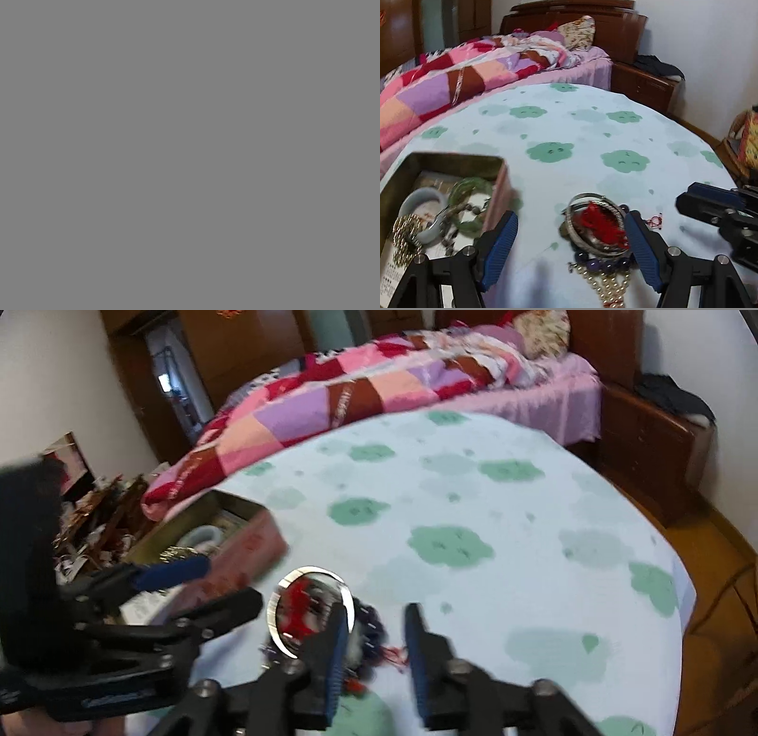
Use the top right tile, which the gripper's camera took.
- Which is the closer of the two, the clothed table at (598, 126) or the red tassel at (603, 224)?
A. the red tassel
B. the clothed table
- A.
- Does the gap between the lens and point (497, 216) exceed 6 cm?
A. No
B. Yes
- B.
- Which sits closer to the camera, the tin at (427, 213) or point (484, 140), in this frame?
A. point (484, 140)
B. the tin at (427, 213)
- B.
